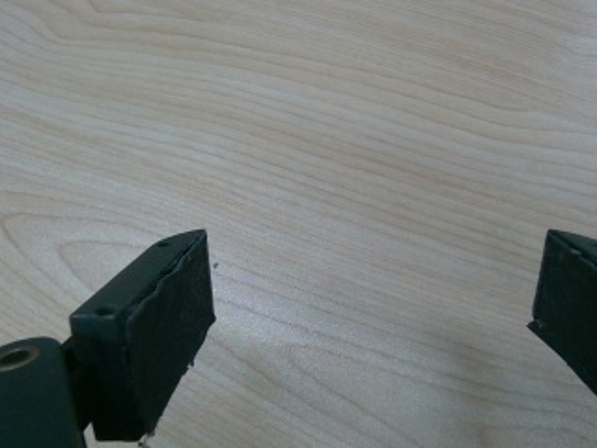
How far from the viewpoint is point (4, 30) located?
218mm

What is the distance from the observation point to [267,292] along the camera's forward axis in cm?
13.2

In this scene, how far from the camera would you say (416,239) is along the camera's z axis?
0.446 feet

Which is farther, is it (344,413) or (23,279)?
(23,279)

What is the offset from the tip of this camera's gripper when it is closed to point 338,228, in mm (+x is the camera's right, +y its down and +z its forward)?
(-5, -5, 30)

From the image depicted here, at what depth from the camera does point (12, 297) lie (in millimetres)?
140

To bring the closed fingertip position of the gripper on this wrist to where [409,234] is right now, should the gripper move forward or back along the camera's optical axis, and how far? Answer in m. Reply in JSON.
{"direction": "forward", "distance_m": 0.026}

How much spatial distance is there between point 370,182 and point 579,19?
148 mm

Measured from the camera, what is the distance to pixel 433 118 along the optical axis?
0.164 metres

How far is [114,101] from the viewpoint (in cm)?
18.4

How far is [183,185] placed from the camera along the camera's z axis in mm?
157

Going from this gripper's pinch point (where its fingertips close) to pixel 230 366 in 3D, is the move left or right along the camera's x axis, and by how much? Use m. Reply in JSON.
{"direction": "left", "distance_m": 0.039}

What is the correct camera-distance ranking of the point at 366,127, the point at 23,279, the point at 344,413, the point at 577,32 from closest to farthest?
1. the point at 344,413
2. the point at 23,279
3. the point at 366,127
4. the point at 577,32

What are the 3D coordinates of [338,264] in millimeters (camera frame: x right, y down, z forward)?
(14, 13, 134)

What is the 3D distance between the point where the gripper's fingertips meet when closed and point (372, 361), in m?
0.034

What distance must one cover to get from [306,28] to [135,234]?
0.423ft

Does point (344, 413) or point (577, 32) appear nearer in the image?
point (344, 413)

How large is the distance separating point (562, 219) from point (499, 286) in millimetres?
37

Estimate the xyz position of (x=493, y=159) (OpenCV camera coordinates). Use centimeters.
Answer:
(7.6, -2.5, 15.1)

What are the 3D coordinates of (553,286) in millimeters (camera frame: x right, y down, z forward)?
(55, 14, 83)

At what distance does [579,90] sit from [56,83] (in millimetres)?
233

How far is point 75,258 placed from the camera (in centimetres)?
14.5

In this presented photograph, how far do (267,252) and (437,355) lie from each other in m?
0.063

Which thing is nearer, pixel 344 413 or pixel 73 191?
pixel 344 413

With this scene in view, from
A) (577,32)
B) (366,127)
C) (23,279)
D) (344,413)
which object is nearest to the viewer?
(344,413)

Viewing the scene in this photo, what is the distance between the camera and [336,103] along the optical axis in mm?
173
